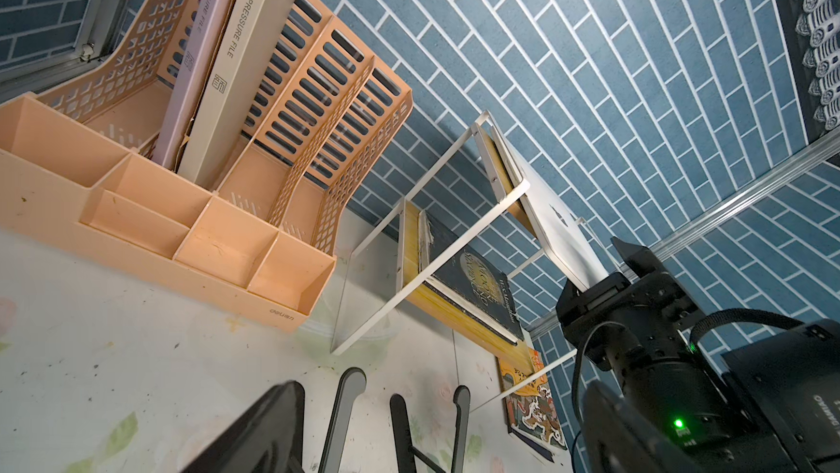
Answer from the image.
In the photo, the organizer at pixel (236, 244) is found to the left of the gripper.
Along where the gripper points, the separation between its tips and the organizer at pixel (236, 244) is 11.1 inches.
